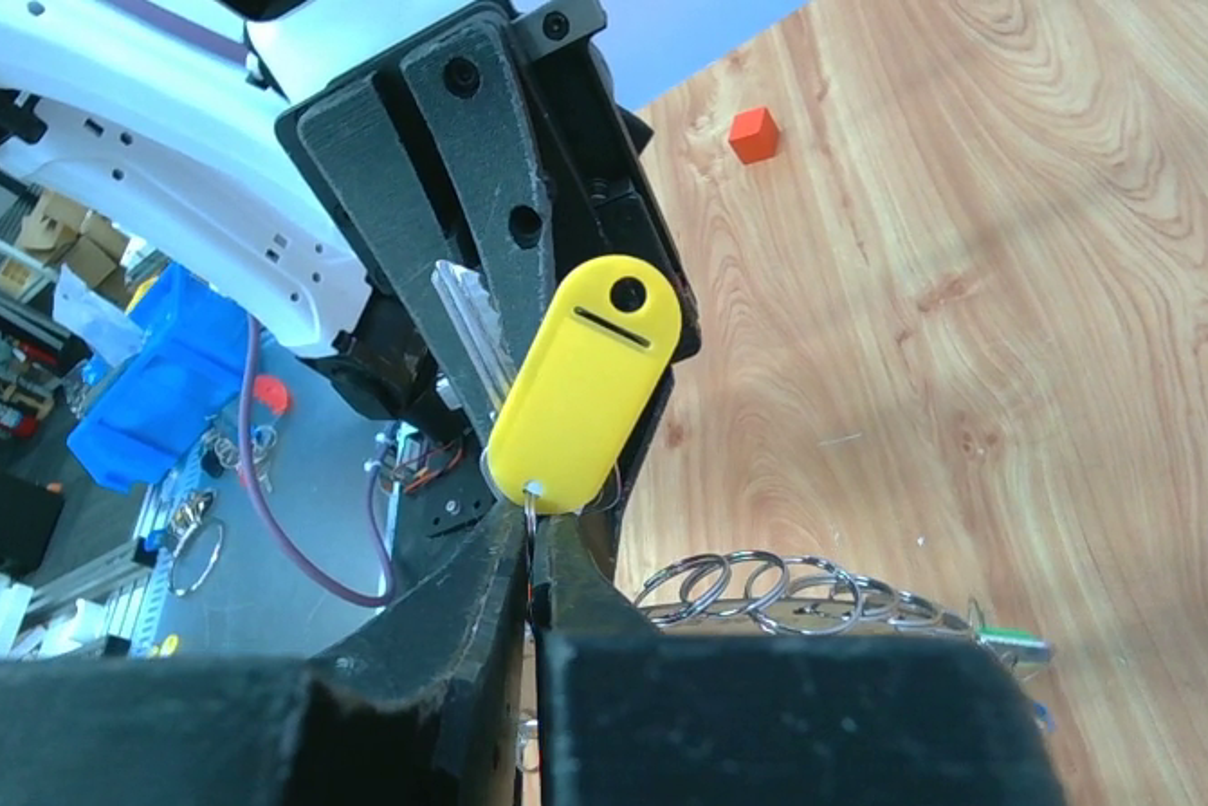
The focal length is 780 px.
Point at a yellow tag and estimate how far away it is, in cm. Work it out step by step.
Pixel: (606, 341)
Endpoints: (534, 493), (643, 262)
Span in pixels = √((643 − 534)² + (493 − 262)²) = 255 px
Physical span ≈ 4.6 cm
Distance from the camera = focal length × physical span / span in pixels = 780 × 4.6 / 255 = 14.1 cm
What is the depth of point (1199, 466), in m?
0.306
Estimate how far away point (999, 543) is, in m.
0.339
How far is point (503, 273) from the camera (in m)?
0.164
